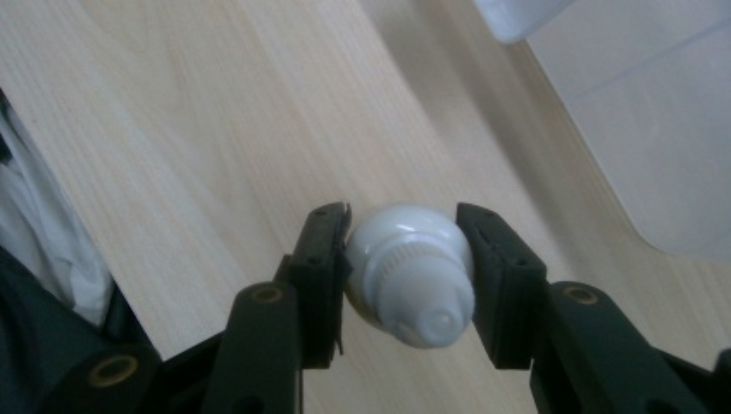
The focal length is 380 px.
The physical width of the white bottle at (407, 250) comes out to 0.027 m.
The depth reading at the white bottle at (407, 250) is 0.078 m.
